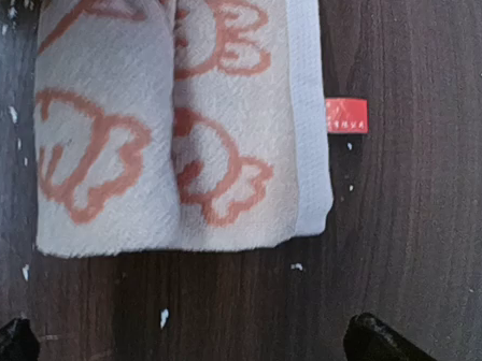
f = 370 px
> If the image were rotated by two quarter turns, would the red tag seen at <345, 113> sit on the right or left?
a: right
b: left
b
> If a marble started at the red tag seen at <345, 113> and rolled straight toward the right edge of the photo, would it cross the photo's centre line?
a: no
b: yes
a
